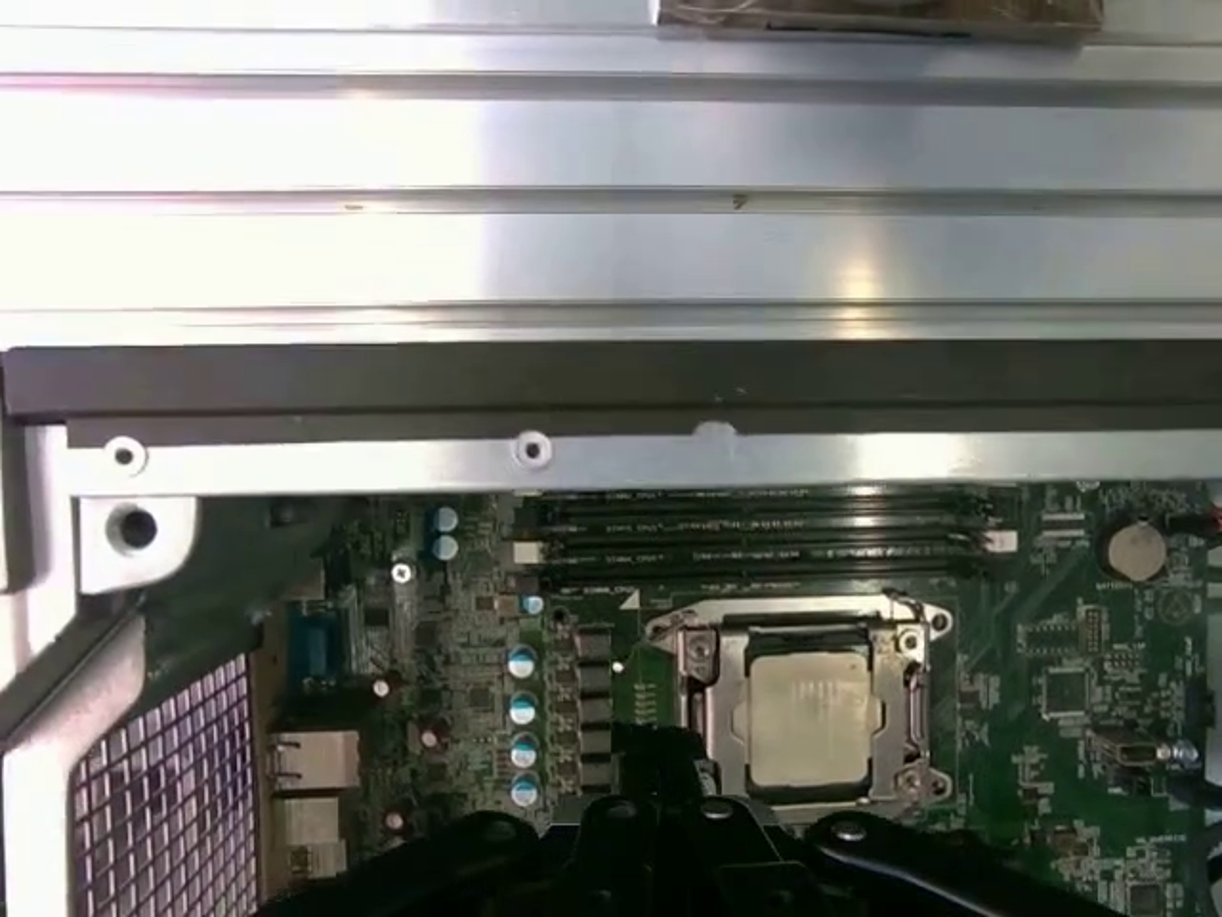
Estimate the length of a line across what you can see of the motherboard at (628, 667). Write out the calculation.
Real size ≈ 30.9 cm
Edge pixels: (288, 646), (1208, 703)
Size in the image = √((1208 - 288)² + (703 - 646)²) = 922 px
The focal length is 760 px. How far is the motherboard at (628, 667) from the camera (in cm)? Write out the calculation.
Distance = focal length × real size / size in the image = 760 × 30.9 / 922 = 25.5 cm
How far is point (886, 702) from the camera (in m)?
0.247
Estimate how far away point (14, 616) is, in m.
0.091
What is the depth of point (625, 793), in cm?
12.7
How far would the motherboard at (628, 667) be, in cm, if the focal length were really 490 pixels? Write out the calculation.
Distance = focal length × real size / size in the image = 490 × 30.9 / 922 = 16.4 cm
